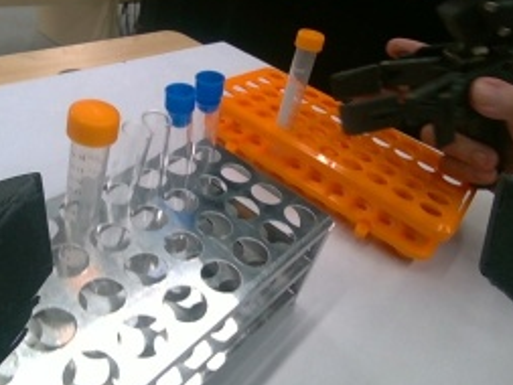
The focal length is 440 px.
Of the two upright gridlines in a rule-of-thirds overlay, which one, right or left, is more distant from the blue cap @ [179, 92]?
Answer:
Right
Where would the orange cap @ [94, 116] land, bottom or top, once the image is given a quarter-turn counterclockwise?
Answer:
Bottom
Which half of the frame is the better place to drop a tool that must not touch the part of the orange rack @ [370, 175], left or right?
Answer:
Left
